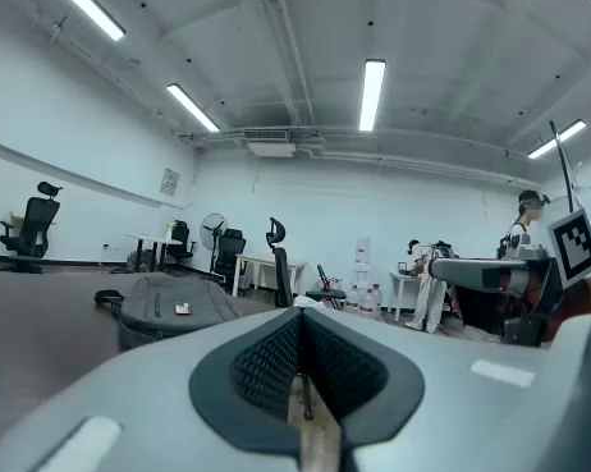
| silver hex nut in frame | Nope |
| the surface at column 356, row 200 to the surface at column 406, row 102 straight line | 1.96 metres |
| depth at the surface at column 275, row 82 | 2.41 metres |
